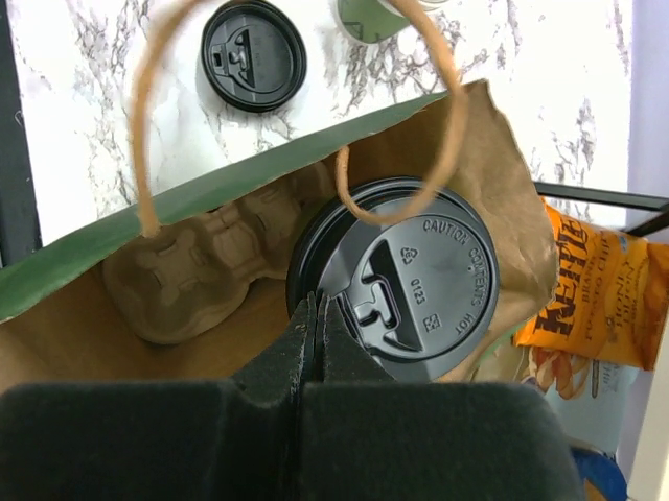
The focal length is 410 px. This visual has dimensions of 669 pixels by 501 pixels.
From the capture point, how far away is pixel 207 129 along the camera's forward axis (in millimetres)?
383

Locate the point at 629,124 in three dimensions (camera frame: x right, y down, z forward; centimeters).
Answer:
(40.8, -17.9, 56.6)

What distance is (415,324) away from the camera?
0.535 feet

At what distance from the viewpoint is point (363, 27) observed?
378 millimetres

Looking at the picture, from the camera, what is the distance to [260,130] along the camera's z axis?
0.40 m

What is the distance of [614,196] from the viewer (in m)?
0.45

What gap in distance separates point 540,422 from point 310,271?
0.408 ft

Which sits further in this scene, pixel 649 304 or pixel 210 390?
pixel 649 304

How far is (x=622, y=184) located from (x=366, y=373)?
0.64 m

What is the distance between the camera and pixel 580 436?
0.49m

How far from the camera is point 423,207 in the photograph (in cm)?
15.4

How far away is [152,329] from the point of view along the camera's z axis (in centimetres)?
33.3

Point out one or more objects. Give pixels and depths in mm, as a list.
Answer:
- brown pulp carrier (199, 277): 355 mm
- takeout coffee (418, 277): 160 mm

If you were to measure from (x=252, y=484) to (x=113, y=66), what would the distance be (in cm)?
39.9

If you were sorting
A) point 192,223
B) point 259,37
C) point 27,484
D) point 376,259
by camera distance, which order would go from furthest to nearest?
point 259,37
point 192,223
point 376,259
point 27,484

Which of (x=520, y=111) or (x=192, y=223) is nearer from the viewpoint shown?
(x=192, y=223)

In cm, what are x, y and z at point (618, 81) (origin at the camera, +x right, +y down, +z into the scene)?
(38.2, -23.2, 55.1)

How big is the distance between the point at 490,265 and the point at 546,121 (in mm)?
439
